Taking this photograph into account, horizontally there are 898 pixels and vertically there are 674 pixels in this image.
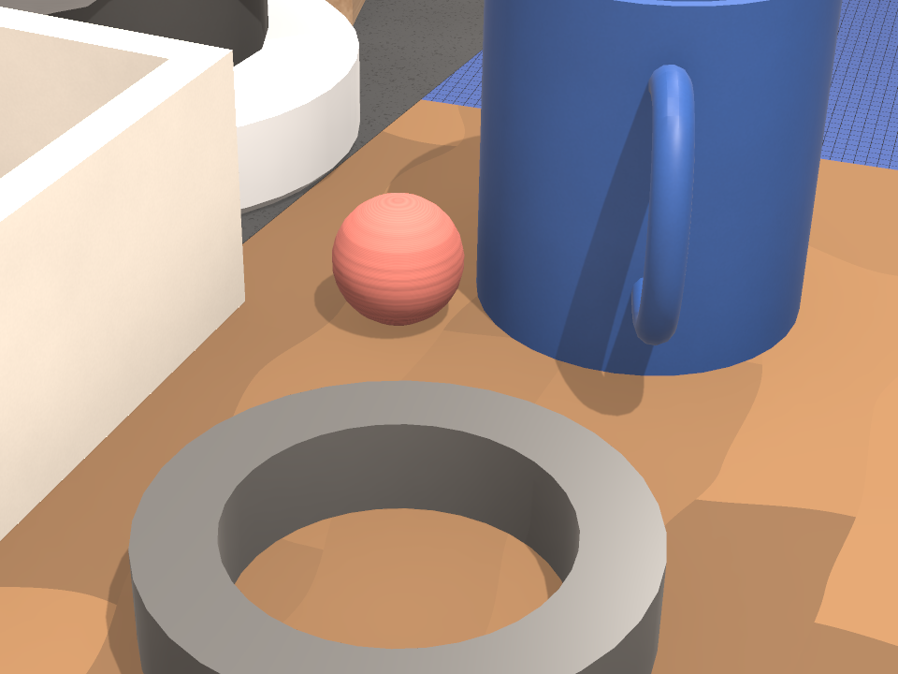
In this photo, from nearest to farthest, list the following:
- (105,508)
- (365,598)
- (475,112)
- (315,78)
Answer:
(365,598) → (105,508) → (315,78) → (475,112)

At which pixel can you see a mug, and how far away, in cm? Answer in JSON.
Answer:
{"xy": [596, 176], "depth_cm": 44.5}

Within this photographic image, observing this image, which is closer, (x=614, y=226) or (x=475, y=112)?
(x=614, y=226)

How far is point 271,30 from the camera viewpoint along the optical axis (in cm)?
57.8

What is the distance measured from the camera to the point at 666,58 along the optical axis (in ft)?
1.394

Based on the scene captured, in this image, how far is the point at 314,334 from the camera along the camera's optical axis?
0.487 metres

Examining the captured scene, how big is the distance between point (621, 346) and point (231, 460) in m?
0.120

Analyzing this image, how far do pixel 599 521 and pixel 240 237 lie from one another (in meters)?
0.156

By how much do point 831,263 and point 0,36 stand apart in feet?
0.798

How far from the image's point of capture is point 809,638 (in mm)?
385

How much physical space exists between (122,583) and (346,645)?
0.243ft

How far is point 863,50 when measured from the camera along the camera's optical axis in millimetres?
2575

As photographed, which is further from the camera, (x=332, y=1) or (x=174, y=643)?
(x=332, y=1)

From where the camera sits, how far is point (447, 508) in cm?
42.0

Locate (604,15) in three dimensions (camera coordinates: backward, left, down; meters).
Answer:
(-0.423, -0.037, -0.076)

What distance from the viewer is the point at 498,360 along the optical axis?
477 millimetres

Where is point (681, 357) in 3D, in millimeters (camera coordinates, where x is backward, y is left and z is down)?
(-470, -61, 5)

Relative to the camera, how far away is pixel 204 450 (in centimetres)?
39.9
